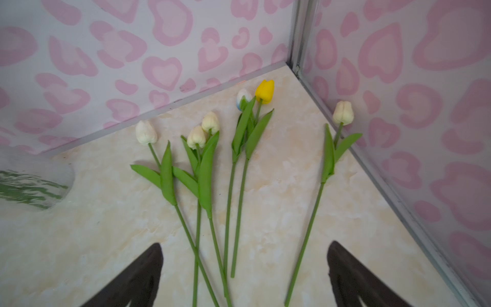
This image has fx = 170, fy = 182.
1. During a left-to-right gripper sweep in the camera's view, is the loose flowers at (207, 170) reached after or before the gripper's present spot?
Before.
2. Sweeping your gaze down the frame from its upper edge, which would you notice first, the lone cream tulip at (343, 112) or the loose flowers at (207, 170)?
The lone cream tulip.
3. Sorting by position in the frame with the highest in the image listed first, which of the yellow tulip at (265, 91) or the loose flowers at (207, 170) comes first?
The yellow tulip.
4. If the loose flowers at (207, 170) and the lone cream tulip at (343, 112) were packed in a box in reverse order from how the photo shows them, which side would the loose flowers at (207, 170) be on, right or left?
Right.
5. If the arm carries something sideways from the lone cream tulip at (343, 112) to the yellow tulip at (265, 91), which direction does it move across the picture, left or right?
Left.
